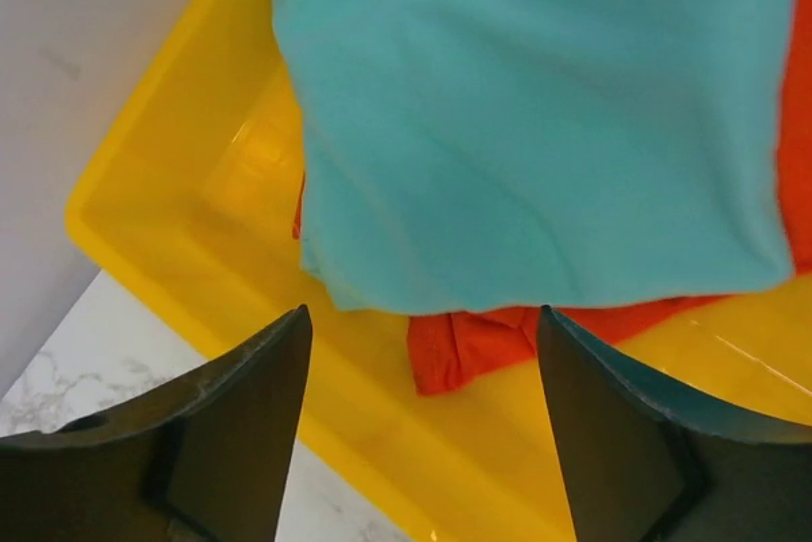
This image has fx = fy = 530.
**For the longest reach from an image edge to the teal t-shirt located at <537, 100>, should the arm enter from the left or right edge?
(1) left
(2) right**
1

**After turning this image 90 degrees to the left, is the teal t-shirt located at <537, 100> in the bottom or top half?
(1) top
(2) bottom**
1

